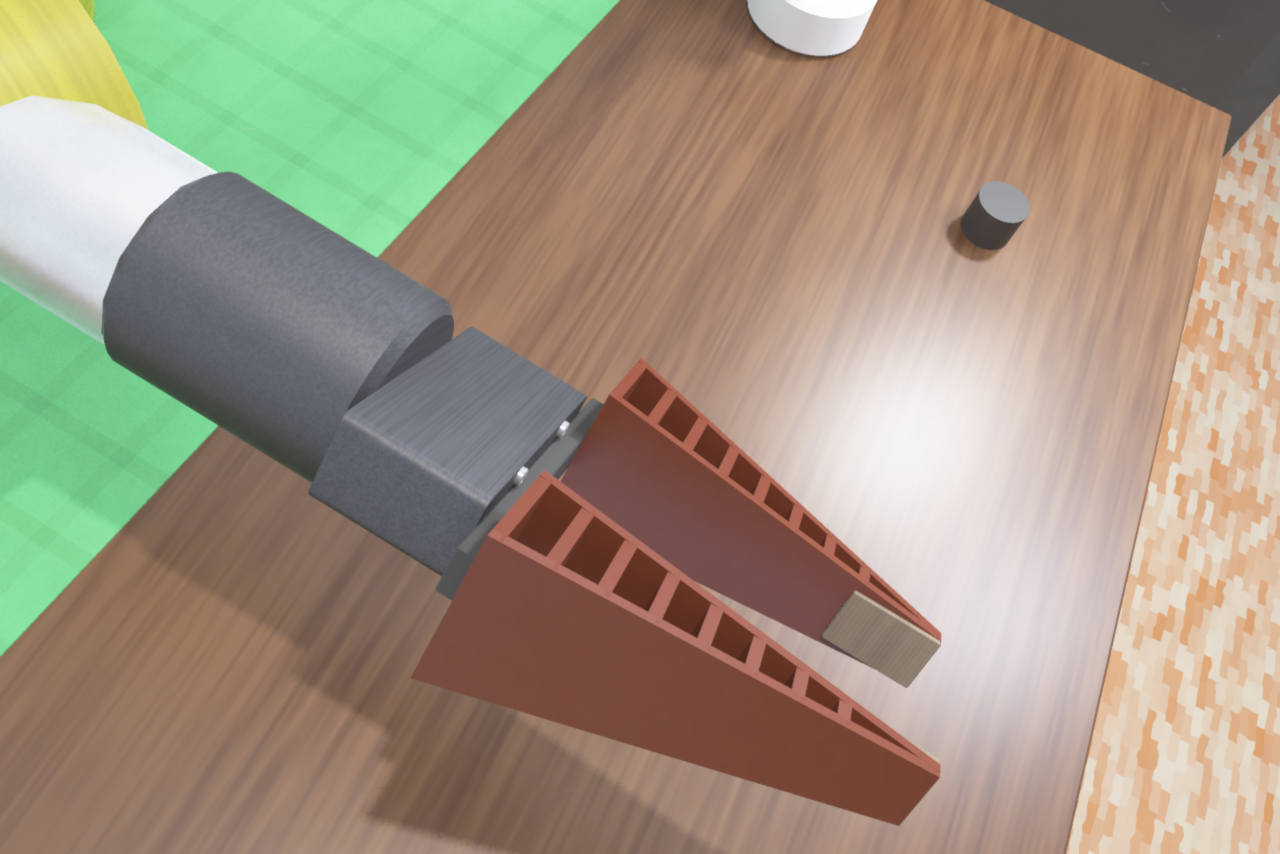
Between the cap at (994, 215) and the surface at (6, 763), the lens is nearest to the surface at (6, 763).
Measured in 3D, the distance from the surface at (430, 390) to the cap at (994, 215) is 40 centimetres.
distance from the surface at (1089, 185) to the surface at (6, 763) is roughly 60 centimetres
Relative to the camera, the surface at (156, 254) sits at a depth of 28 centimetres.
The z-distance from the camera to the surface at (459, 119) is 59 centimetres.
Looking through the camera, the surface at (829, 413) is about 55 centimetres away.
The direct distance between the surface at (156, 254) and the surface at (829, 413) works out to 34 centimetres.
